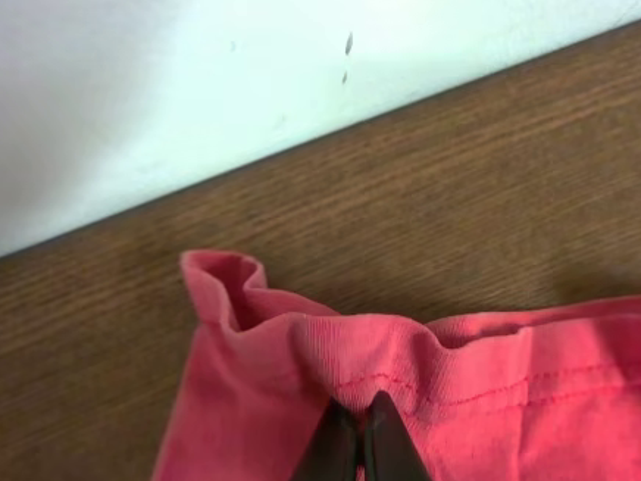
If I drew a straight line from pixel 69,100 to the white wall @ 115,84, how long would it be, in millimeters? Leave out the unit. 10
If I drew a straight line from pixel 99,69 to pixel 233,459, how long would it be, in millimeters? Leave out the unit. 96
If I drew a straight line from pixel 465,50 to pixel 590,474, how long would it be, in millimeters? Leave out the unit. 118
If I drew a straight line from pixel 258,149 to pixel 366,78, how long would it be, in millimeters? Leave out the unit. 39
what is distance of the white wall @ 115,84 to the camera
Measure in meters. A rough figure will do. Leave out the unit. 0.11
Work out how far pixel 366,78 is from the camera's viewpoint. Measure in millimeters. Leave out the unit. 134
